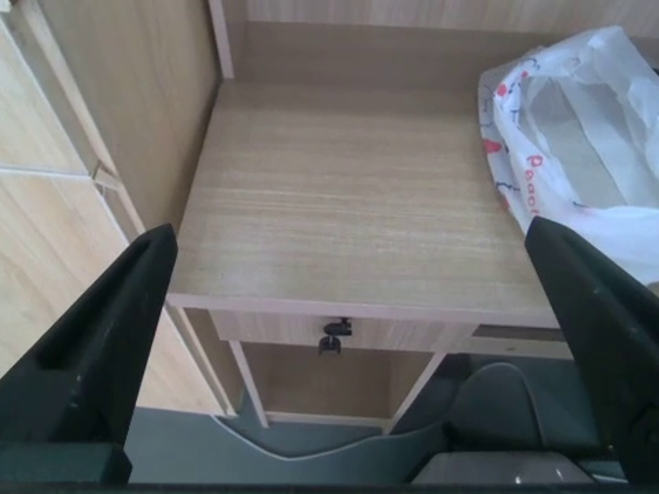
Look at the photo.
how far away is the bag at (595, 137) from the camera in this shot 0.574 m
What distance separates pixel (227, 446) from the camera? 1.011 m
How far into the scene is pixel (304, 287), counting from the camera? 0.434 m
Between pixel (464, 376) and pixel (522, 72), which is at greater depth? Pixel (464, 376)
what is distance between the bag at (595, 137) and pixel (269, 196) 0.406 m
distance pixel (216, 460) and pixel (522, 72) 0.946 m
